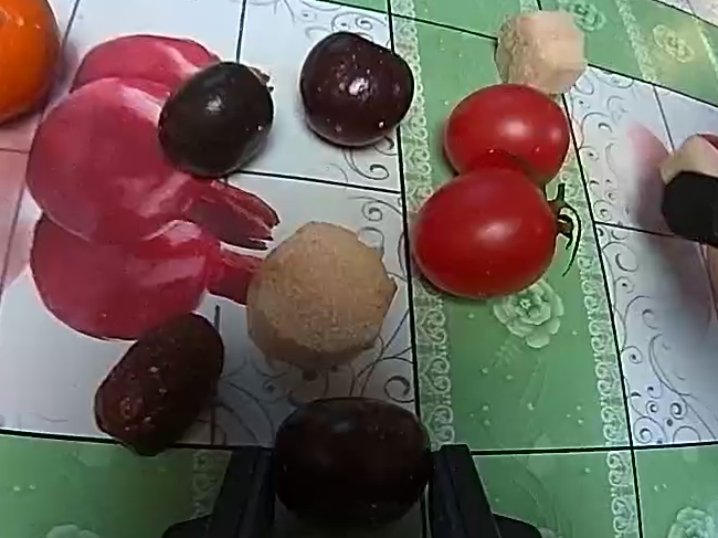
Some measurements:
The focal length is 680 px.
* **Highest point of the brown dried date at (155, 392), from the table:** 0.7in
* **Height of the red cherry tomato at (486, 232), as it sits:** 1.0in
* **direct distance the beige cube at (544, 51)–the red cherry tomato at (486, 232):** 2.9in
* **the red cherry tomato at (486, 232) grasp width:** 1.3in
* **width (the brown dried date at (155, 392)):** 0.7in
